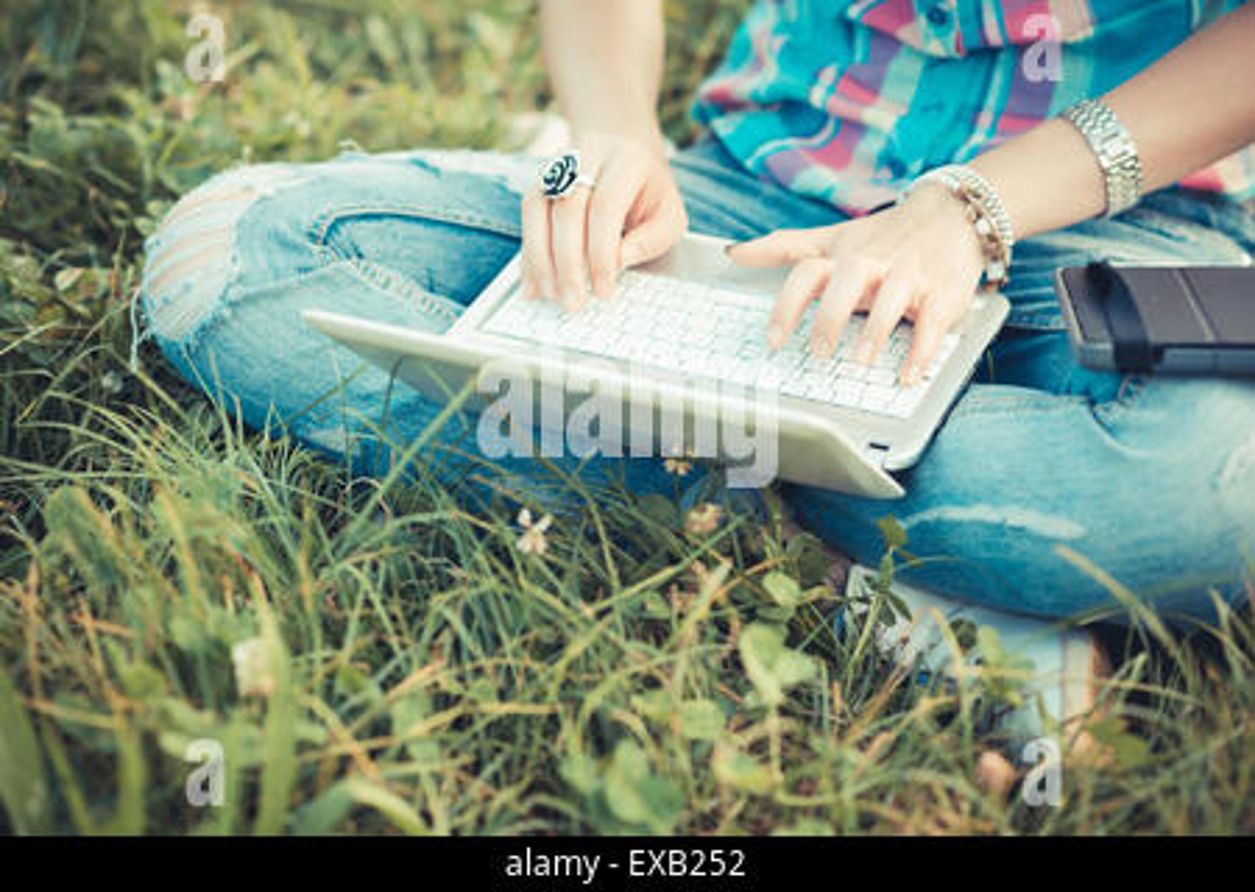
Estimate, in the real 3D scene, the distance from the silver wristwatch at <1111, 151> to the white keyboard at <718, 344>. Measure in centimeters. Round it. Roughly 24 cm
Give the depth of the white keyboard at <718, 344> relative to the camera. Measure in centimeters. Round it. Roughly 83 cm
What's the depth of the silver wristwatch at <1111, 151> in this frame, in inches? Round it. Roughly 33 in
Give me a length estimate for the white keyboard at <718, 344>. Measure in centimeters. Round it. Roughly 23 cm
